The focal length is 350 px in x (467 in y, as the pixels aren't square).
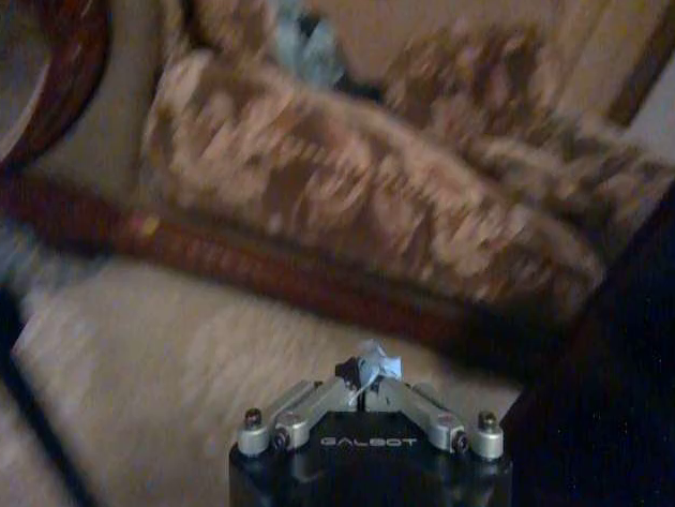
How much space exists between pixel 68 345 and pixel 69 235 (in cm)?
20.1

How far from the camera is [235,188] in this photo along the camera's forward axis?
2.437ft

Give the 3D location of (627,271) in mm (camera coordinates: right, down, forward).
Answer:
(523, 25, 619)

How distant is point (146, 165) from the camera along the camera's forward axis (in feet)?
2.569

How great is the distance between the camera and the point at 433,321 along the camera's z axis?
1.096 meters

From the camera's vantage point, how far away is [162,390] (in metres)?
0.750

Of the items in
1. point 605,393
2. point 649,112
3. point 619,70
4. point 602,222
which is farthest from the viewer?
point 619,70

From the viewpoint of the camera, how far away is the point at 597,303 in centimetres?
64.0

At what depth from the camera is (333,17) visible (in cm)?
143.7

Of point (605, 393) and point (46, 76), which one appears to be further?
point (46, 76)

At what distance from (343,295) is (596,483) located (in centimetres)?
63.3

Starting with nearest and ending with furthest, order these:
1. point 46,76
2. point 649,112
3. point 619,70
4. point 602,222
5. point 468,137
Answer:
1. point 46,76
2. point 602,222
3. point 468,137
4. point 649,112
5. point 619,70

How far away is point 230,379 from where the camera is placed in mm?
838

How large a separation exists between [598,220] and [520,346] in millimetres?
402

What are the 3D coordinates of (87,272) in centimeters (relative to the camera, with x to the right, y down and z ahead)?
(-62.0, 3.6, 86.2)

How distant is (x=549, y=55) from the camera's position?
58.32 inches

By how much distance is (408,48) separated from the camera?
136.1 cm

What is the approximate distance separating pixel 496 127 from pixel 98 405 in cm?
154.1

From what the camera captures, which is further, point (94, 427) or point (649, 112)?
point (649, 112)

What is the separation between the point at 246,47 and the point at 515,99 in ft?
3.932

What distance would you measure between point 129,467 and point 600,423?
85.2 centimetres

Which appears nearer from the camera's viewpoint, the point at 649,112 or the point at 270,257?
the point at 270,257

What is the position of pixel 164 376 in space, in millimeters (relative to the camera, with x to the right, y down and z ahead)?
(-385, 205, 773)
